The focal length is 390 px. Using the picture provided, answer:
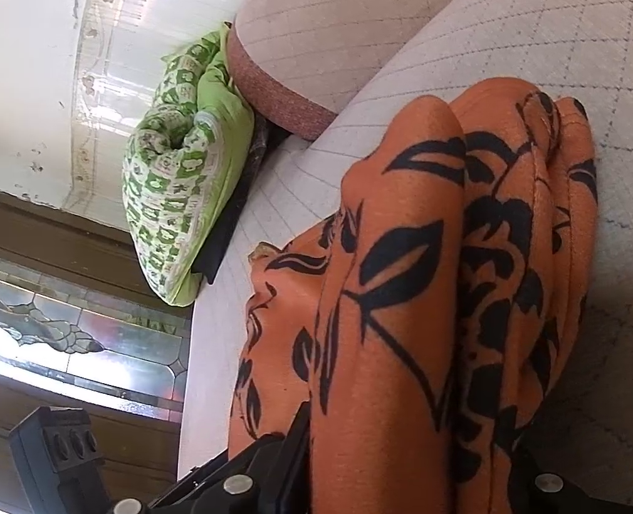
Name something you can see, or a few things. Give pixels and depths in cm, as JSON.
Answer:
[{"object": "garment", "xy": [418, 306], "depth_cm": 6.5}]

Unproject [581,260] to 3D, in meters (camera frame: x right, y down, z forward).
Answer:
(0.075, -0.001, 0.091)

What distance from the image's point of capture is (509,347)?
0.067 m

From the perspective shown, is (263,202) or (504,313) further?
(263,202)

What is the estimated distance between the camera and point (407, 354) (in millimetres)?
62

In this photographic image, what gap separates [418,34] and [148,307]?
1.156 metres

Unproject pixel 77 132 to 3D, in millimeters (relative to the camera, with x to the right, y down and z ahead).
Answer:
(-758, -403, 987)

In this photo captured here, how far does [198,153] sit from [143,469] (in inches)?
38.25

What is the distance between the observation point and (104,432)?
95.1cm

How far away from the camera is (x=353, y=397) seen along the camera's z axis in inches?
2.48

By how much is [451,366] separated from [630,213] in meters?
0.105

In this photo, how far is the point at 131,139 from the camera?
528 millimetres

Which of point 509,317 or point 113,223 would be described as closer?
point 509,317

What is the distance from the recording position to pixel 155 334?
1.182m

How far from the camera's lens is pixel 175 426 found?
1.069 metres

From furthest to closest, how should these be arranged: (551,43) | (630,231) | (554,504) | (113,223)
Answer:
1. (113,223)
2. (551,43)
3. (630,231)
4. (554,504)

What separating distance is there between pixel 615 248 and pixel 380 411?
4.44 inches

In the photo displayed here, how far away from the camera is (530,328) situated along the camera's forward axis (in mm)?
72
